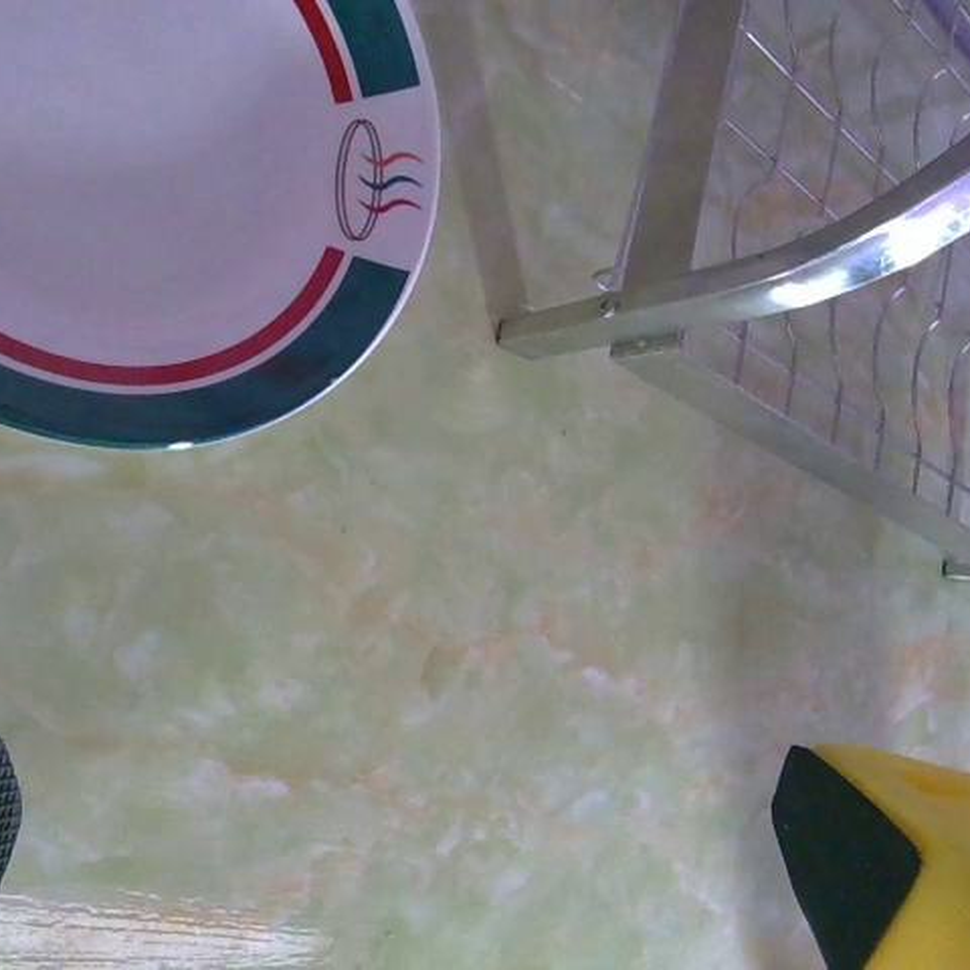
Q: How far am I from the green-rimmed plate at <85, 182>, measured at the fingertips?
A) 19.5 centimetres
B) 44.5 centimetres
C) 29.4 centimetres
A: A
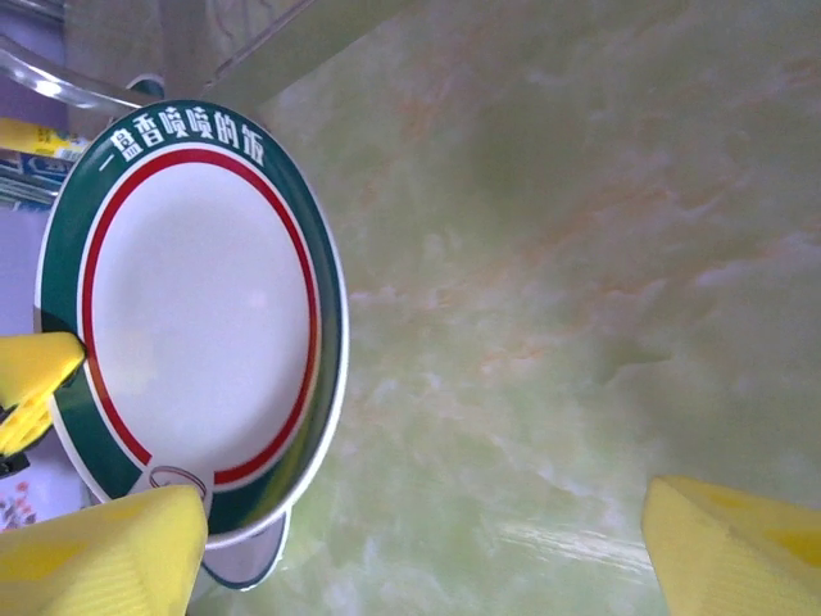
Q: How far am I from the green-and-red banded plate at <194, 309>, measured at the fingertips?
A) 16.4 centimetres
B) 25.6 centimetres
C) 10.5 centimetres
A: A
